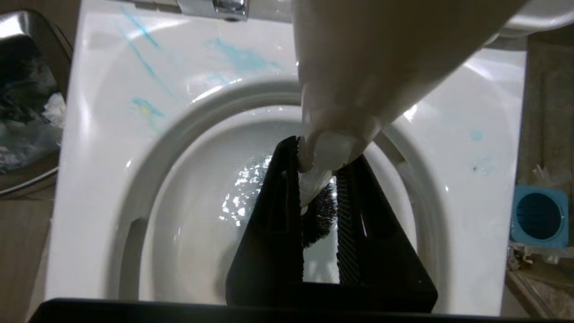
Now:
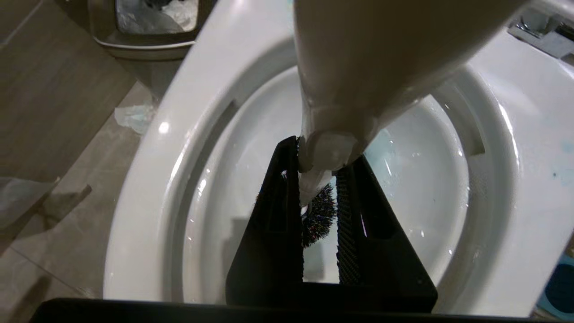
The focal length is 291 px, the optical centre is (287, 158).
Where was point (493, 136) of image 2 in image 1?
[406, 149]
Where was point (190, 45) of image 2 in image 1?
hidden
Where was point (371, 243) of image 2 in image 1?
on the gripper
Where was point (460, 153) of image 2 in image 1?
[387, 162]
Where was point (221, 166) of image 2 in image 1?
[156, 284]
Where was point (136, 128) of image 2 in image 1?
hidden
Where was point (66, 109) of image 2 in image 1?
out of view
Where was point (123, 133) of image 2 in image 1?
hidden
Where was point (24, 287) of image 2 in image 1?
out of view
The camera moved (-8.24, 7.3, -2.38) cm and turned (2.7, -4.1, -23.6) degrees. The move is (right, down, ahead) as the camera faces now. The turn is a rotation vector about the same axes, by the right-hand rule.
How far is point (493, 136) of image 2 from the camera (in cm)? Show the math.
Same point in image 1: (406, 149)
Lens distortion: small
Corrected for the turn = (406, 149) rotated by (-2.7, 4.1, 23.6) degrees = (422, 217)
Disparity in y = 217 - 136 = 81 px
Pixels from centre = 217 - 158 = 59 px
Depth = (focal length × move down - pixels from centre × move ahead) / disparity = (291 × 7.3 - 59 × (-2.38)) / 81 = (2124.3 - (-140.42)) / 81 = 2264.72 / 81 = 28.0 cm
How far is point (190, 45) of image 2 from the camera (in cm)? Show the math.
Same point in image 1: hidden, so can't triangulate
Depth ≈ 40.1 cm
